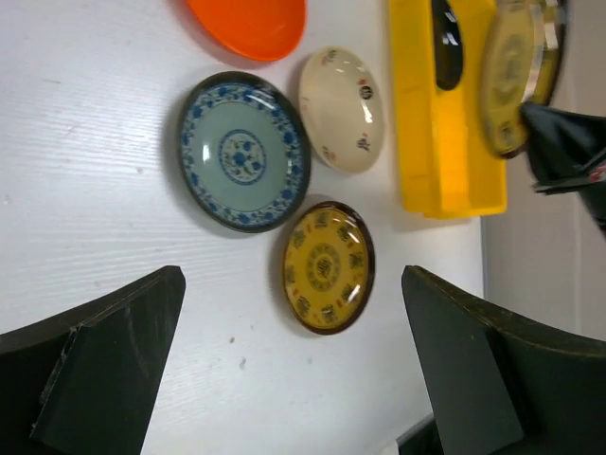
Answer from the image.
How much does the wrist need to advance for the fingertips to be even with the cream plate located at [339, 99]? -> The cream plate located at [339, 99]: 0.328 m.
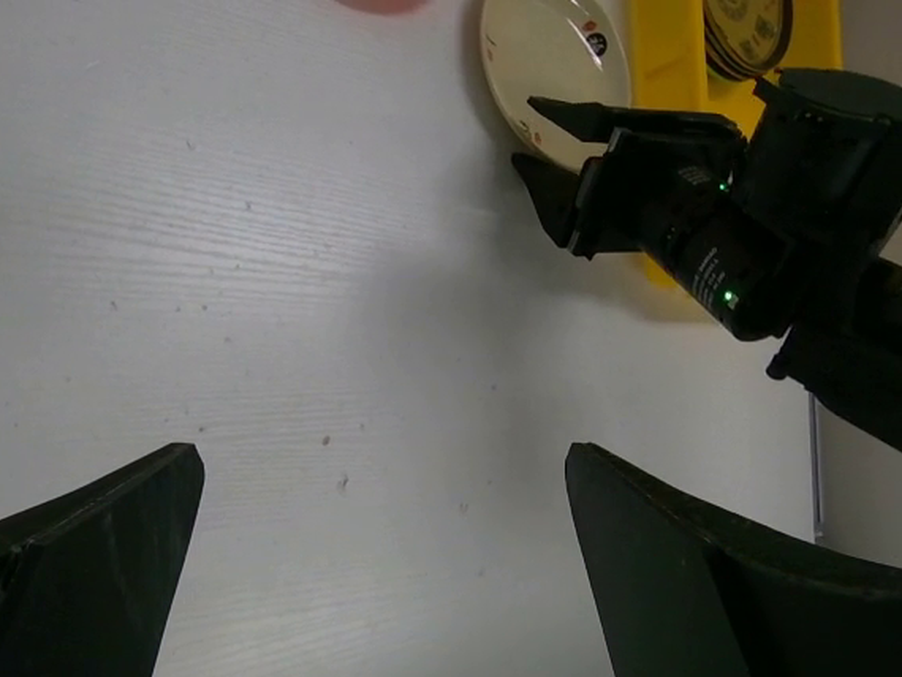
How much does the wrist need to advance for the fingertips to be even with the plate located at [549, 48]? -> The plate located at [549, 48]: 0.403 m.
